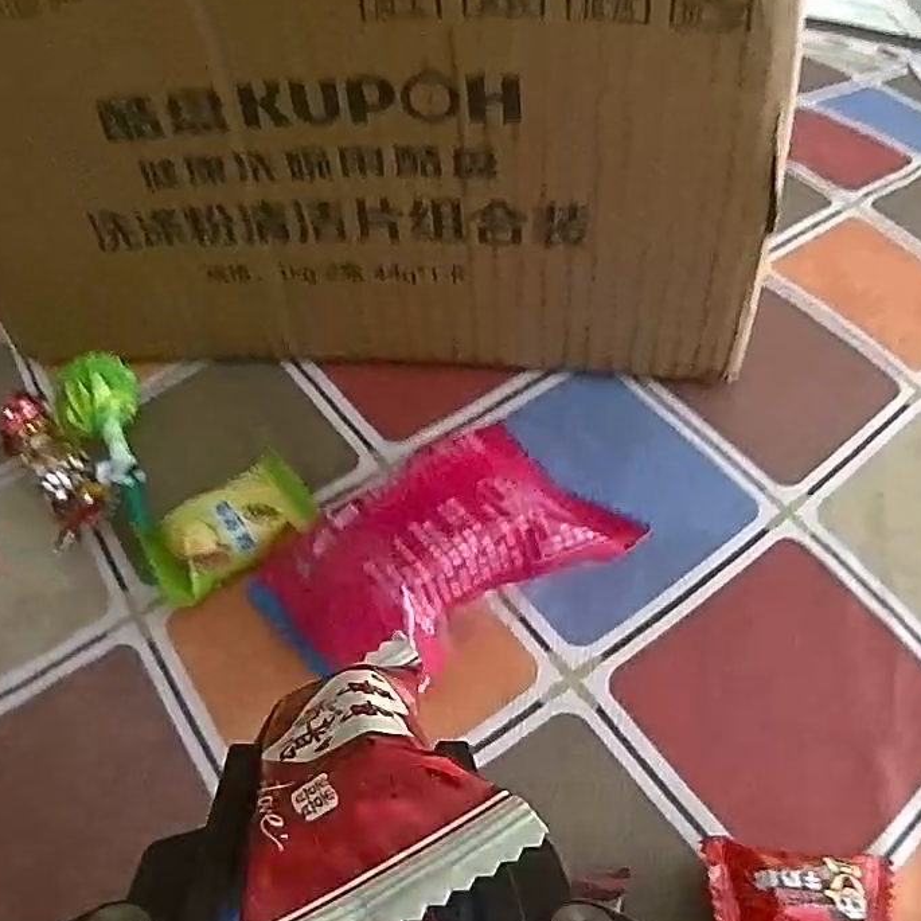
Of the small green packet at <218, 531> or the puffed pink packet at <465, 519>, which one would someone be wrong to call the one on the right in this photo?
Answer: The small green packet
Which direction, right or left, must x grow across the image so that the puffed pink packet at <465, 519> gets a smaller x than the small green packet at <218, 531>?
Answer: Left
